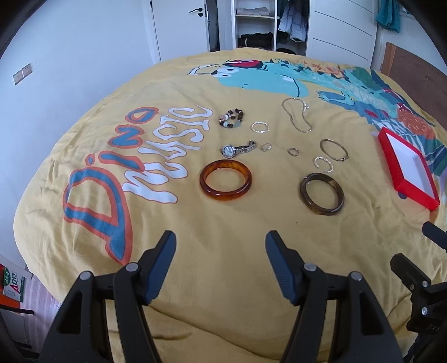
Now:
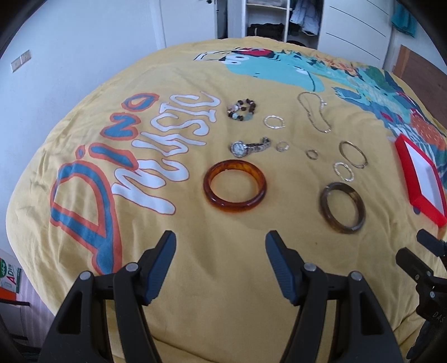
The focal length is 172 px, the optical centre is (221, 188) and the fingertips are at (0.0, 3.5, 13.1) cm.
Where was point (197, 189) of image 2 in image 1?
[195, 184]
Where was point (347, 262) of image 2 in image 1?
[329, 239]
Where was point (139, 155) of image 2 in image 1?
[145, 160]
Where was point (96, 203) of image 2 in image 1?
[109, 200]
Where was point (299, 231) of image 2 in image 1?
[281, 213]
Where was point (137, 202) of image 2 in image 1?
[144, 196]
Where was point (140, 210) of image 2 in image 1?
[147, 203]
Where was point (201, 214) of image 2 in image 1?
[198, 202]
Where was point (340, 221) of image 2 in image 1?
[320, 205]
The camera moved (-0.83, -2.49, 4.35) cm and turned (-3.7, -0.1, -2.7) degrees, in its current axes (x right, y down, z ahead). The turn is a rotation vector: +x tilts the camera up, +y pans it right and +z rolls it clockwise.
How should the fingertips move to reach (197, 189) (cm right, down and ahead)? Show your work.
Match in image 1: (195, 184)
Lens distortion: small
Corrected for the turn = (195, 184) rotated by (3.7, 0.1, 2.7) degrees = (196, 172)
Parallax in y = 172 − 189 = -17 px
Pixels from centre = 172 − 188 = -16 px
Depth = (focal length × move down − pixels from centre × move ahead) ÷ parallax = (172 × (-2.49) − (-16) × 4.35) ÷ (-17) = (-428.28 − (-69.6)) ÷ (-17) = -358.68 ÷ (-17) = 21.1 cm
Right of the camera = (x − centre x) × depth ÷ focal length = (197 − 221) × 21.1 ÷ 172 = -2.9 cm
Down from the camera = (y − centre y) × depth ÷ focal length = (189 − 188) × 21.1 ÷ 172 = 0.1 cm
Offset = (right, down, depth) − fingertips = (-2.9, 0.1, 21.1) − (0.0, 3.5, 13.1) = (-2.9, -3.4, 8.0) cm
Between the fingers? no
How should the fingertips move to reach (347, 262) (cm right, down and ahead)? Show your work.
Match in image 1: (329, 239)
Lens distortion: too large to triangulate
Depth ≈ 14.6 cm
Right of the camera ≈ 14.7 cm
Down from the camera ≈ 8.7 cm
Offset = (right, down, depth) − fingertips = (14.7, 8.7, 14.6) − (0.0, 3.5, 13.1) = (14.7, 5.2, 1.5) cm
Between the fingers? no
